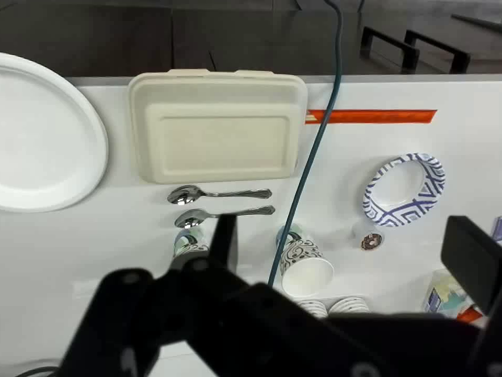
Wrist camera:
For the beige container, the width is 14.2 cm.
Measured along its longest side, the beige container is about 21.7 cm.
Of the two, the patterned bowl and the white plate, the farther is the patterned bowl.
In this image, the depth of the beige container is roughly 47.4 cm.
